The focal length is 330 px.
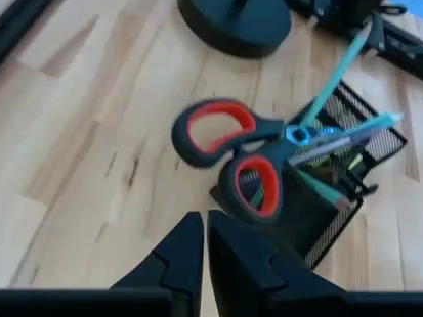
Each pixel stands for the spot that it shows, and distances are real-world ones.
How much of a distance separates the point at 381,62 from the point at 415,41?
0.244ft

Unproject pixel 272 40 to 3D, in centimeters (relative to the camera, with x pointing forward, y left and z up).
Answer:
(41.5, -7.2, 14.3)

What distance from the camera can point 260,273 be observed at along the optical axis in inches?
2.57

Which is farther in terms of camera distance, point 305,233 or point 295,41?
point 295,41

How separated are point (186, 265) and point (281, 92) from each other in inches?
14.62

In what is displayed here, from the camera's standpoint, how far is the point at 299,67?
1.477 ft

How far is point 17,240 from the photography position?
0.729 ft

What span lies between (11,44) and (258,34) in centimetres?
27.1

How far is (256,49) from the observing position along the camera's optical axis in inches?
16.07

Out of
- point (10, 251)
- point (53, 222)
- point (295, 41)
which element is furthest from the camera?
point (295, 41)

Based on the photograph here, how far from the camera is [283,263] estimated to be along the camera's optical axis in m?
0.070

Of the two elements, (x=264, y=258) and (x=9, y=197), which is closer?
(x=264, y=258)

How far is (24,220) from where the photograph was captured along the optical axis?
0.230 meters

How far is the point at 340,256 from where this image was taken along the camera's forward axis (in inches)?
13.21

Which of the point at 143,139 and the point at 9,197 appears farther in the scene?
the point at 143,139

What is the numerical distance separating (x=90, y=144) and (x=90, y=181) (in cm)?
3.5

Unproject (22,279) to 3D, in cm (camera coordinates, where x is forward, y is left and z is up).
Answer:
(21.3, 13.1, -8.4)

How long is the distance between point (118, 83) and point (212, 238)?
10.43 inches

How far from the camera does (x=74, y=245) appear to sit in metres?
0.237

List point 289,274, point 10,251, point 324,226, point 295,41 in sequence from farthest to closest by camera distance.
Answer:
point 295,41 > point 324,226 > point 10,251 > point 289,274

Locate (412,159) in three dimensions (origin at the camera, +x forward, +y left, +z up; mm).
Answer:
(456, -258, -1)

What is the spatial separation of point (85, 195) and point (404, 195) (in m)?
0.365

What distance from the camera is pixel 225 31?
0.389 meters
